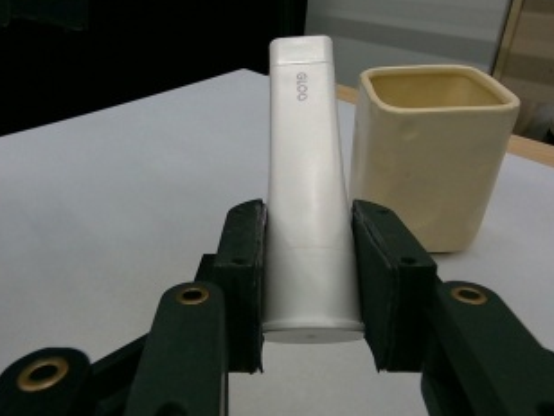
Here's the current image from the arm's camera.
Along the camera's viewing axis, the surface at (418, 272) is 6.4 cm out.
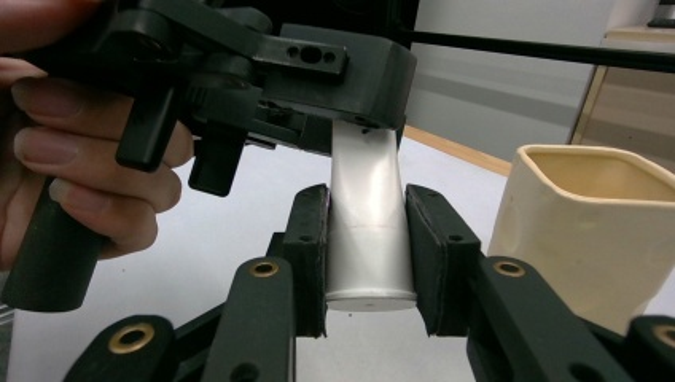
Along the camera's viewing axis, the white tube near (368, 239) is 7.6 cm out.
